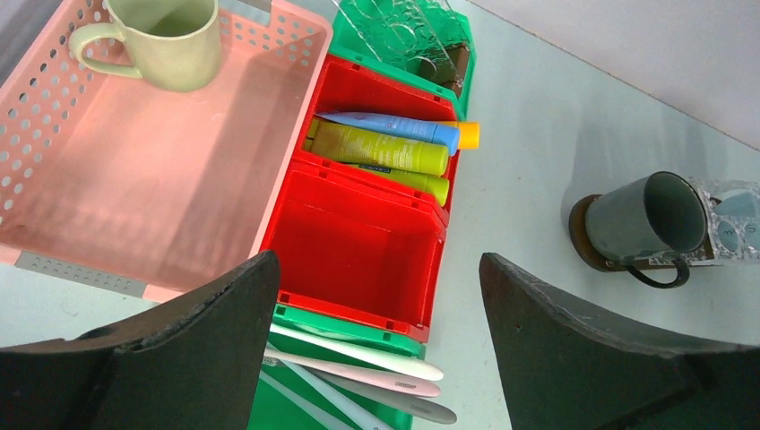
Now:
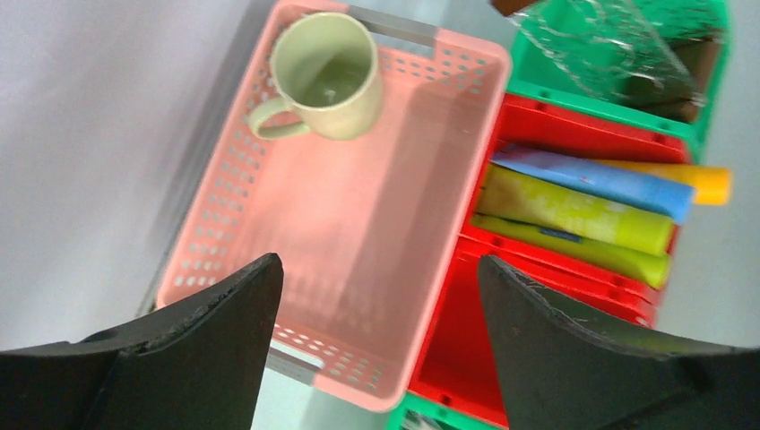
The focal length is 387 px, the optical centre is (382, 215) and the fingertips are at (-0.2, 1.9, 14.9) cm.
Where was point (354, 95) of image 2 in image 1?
[194, 31]
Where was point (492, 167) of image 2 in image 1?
[319, 122]
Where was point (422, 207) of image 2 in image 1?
[257, 157]
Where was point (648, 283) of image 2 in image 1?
[437, 200]
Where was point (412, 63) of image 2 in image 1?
[250, 29]
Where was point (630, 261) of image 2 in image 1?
[424, 183]
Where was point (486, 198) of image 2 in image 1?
[316, 146]
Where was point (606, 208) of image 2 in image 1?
[405, 141]
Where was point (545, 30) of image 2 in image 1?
[357, 12]
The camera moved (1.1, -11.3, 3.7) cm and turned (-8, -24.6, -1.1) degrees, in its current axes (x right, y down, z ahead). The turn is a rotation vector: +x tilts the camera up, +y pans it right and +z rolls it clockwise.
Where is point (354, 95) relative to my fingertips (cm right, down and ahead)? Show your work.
In image 1: (194, 31)
Lens distortion: small
Without the rotation = (194, 31) rotated by (8, 24.6, 1.1) degrees = (371, -19)
Shift in y = -19 - 95 = -114 px
Pixels from centre = -19 - 215 = -234 px
Depth = (focal length * move down - pixels from centre * move ahead) / shift = (387 * (-11.3) - (-234) * 3.7) / (-114) = (-4373.1 - (-865.8)) / (-114) = -3507.3 / (-114) = 30.8 cm
Right of the camera = (x - centre x) * depth / focal length = (354 - 382) * 30.8 / 387 = -2.2 cm
Down from the camera = (y - centre y) * depth / focal length = (95 - 215) * 30.8 / 387 = -9.6 cm
Offset = (right, down, depth) - fingertips = (-2.2, -9.6, 30.8) - (-0.2, 1.9, 14.9) = (-2.0, -11.5, 15.9) cm
Between the fingers? no
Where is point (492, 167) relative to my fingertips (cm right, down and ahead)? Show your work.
In image 1: (319, 122)
Lens distortion: small
Without the rotation = (319, 122) rotated by (8, 24.6, 1.1) degrees = (492, 59)
Shift in y = 59 - 167 = -108 px
Pixels from centre = 59 - 215 = -156 px
Depth = (focal length * move down - pixels from centre * move ahead) / shift = (387 * (-11.3) - (-156) * 3.7) / (-108) = (-4373.1 - (-577.2)) / (-108) = -3795.9 / (-108) = 35.1 cm
Right of the camera = (x - centre x) * depth / focal length = (492 - 382) * 35.1 / 387 = 10.0 cm
Down from the camera = (y - centre y) * depth / focal length = (167 - 215) * 35.1 / 387 = -4.4 cm
Offset = (right, down, depth) - fingertips = (10.0, -4.4, 35.1) - (-0.2, 1.9, 14.9) = (10.2, -6.3, 20.2) cm
Between the fingers? no
